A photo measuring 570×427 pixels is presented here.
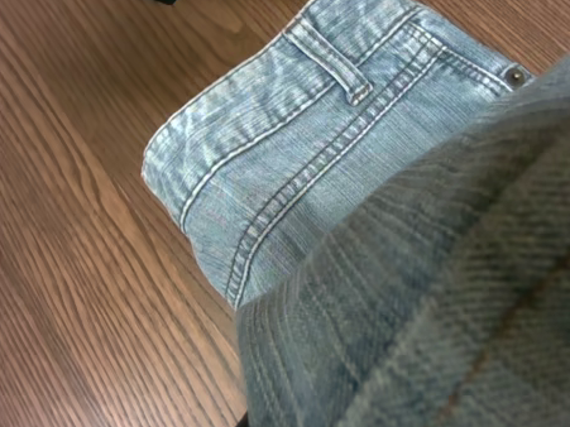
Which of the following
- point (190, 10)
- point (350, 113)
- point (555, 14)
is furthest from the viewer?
point (190, 10)

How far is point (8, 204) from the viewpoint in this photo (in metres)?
0.261

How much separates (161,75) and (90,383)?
0.183 m

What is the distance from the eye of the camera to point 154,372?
223mm

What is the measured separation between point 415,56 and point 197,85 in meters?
0.134

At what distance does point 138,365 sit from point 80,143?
0.138 metres

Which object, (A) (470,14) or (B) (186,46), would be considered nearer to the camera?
(A) (470,14)

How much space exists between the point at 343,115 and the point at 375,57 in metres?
0.032

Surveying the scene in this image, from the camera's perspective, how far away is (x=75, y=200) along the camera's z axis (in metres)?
0.254

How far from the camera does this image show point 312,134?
19.7 centimetres

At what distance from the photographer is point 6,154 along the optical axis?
0.885ft

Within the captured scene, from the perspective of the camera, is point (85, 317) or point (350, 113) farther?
point (85, 317)

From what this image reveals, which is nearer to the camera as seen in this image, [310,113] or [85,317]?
[310,113]

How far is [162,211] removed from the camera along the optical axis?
0.243 m

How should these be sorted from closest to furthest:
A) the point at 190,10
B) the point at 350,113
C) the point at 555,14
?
the point at 350,113
the point at 555,14
the point at 190,10

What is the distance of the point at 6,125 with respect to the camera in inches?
10.82

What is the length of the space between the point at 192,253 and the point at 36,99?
149 millimetres

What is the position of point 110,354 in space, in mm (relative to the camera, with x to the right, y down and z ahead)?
(-93, 76, 229)

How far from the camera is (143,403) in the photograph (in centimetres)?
22.0

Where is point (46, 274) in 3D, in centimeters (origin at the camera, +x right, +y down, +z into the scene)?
(-13.6, 3.5, 24.7)

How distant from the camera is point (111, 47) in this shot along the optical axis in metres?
0.276

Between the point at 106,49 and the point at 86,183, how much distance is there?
9.0 cm

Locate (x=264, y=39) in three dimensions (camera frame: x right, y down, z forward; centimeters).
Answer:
(-1.2, -10.9, 25.9)
